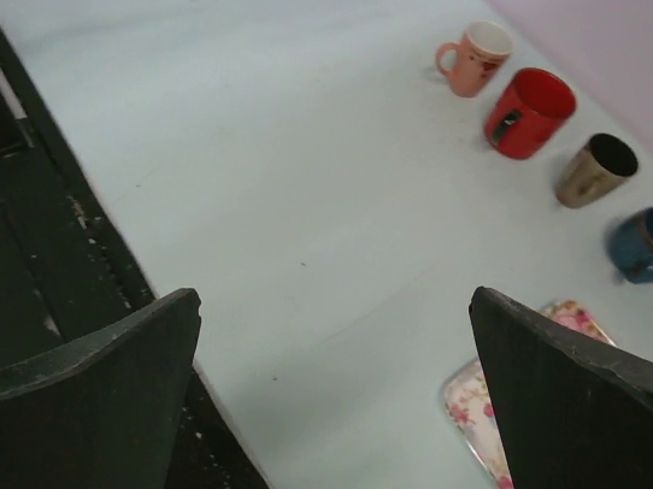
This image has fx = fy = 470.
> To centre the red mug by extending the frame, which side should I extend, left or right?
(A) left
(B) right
(B) right
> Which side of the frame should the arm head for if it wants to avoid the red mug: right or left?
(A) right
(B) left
(B) left
